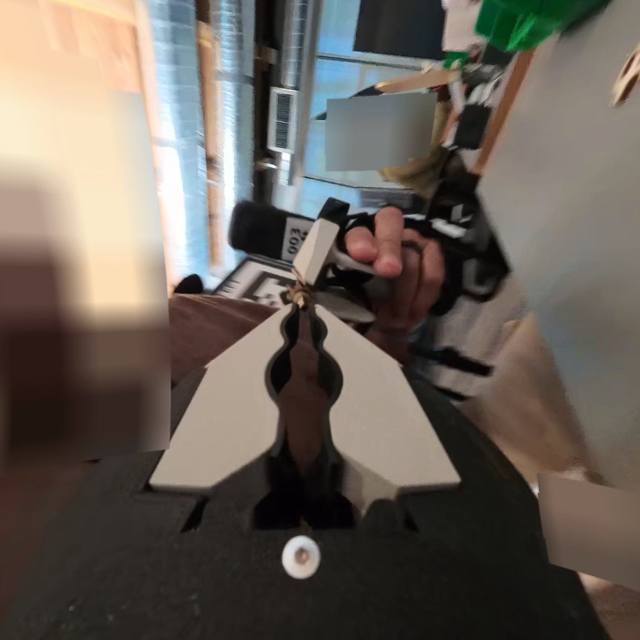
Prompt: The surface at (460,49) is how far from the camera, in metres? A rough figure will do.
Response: It's roughly 0.95 metres from the lens.

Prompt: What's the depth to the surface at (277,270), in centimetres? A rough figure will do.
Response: 83 centimetres or so.

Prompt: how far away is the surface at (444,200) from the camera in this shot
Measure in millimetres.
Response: Approximately 1400 millimetres.

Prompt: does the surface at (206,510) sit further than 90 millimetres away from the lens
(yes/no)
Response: No

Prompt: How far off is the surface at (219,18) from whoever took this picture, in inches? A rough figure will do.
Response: Approximately 111 inches.

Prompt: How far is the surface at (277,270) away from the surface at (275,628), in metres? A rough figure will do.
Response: Best guess: 0.81 metres.

